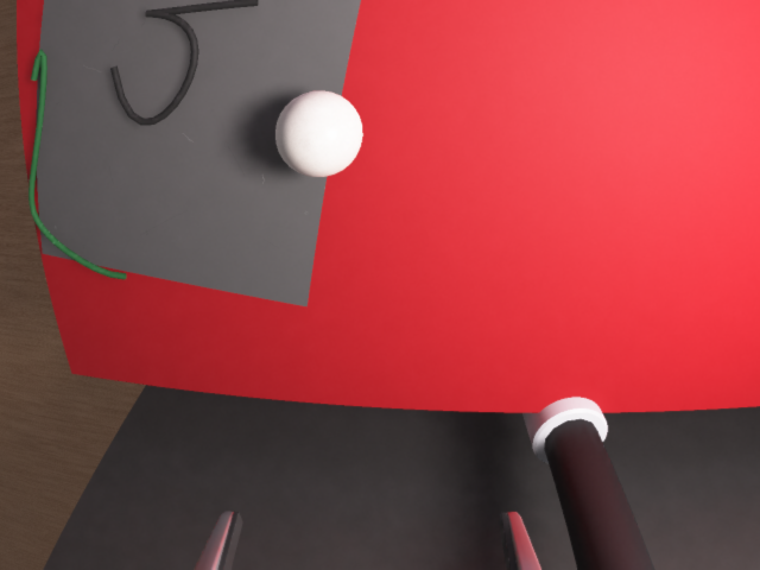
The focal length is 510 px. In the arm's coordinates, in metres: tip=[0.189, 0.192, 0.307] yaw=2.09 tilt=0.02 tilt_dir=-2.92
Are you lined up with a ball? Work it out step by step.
Ball: at (318, 133)
Going straight down, the gripper lands at: (388, 166)
Gap right in the picture: about -0.046 m
Gap up in the picture: about 0.042 m
Picture right, in the arm's axes = (cos(yaw), sin(yaw)) = (cos(2.09), sin(2.09)) = (-0.496, 0.868)
Picture up, in the arm's axes = (-sin(yaw), cos(yaw)) = (-0.868, -0.496)
Move = gap right * picture right + gap up * picture up = -0.046 * (-0.496, 0.868) + 0.042 * (-0.868, -0.496) = (-0.014, -0.061) m
New position = tip + move = (0.189, 0.192) + (-0.014, -0.061) = (0.175, 0.131) m
Length of the move = sqrt((-0.014)^2 + (-0.061)^2) = 0.063 m
Lined up (within 0.02 m)? 0.063 >= 0.02, so no
